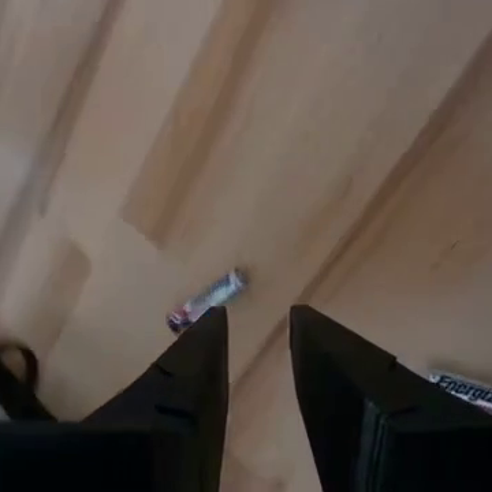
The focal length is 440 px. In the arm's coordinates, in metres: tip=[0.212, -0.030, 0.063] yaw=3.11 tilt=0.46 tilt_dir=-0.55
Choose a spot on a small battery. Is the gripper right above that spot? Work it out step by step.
Small battery: pixel (230, 286)
Spot straight below the gripper: (312, 275)
Offset right in the picture ≈ -0.036 m
Offset up in the picture ≈ -0.007 m
Picture right, in the arm's axes = (cos(yaw), sin(yaw)) = (cos(3.11), sin(3.11)) = (-1.000, 0.032)
Picture up, in the arm's axes = (-sin(yaw), cos(yaw)) = (-0.032, -1.000)
Move = offset right × picture right + offset up × picture up = -0.036 × (-1.000, 0.032) + (-0.007) × (-0.032, -1.000) = (0.036, 0.006) m
Target = tip + move = (0.212, -0.030) + (0.036, 0.006) = (0.248, -0.024) m
Length of the move = √(0.036² + 0.006²) = 0.036 m
Lined up (within 0.02 m)? 0.036 ≥ 0.02, so no
